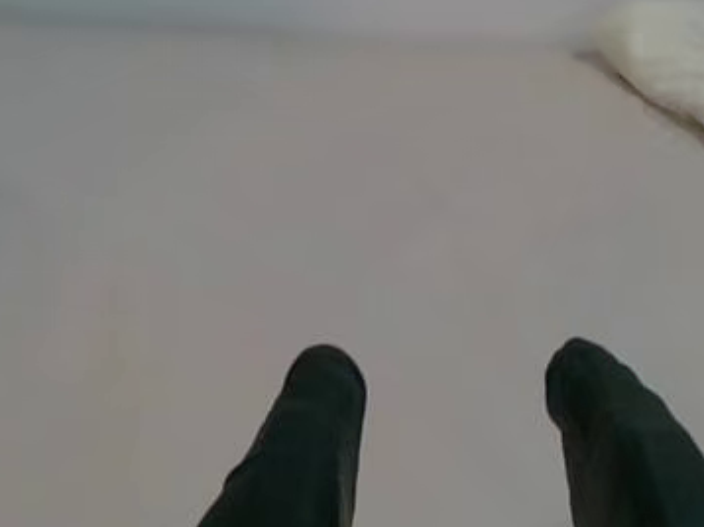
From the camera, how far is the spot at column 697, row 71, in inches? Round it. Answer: Its depth is about 35 in.
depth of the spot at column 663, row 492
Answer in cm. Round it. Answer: It's 7 cm away.
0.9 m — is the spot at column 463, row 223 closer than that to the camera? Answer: Yes.
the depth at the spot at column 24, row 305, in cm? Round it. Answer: I'd say 52 cm.
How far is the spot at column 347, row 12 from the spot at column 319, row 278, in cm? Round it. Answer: Estimated: 47 cm.
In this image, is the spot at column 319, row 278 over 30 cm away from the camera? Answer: Yes.
